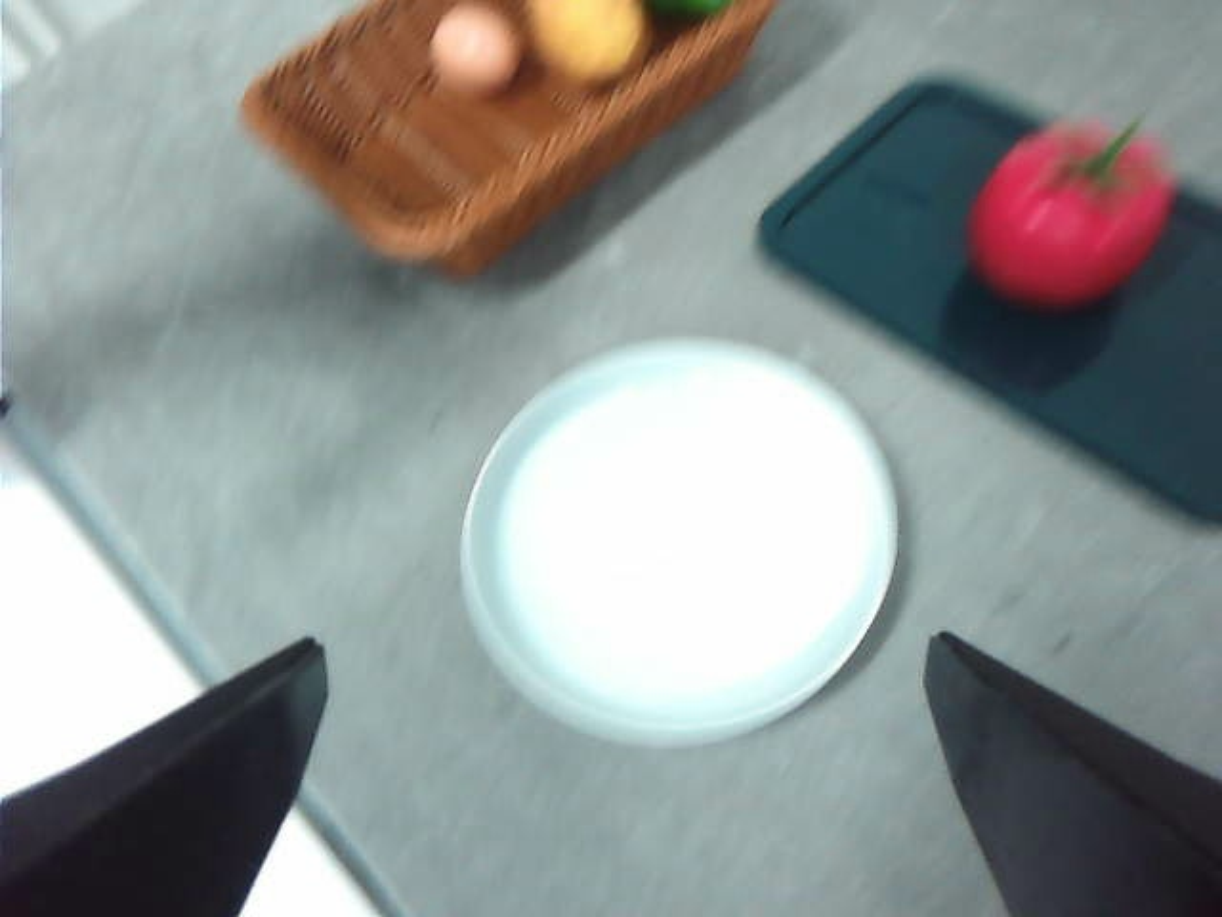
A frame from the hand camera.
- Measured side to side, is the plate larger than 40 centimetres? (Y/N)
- N
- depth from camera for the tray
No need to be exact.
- Approx. 38 centimetres
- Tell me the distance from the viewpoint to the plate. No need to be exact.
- Approx. 39 centimetres
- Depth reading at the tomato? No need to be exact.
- Approx. 36 centimetres
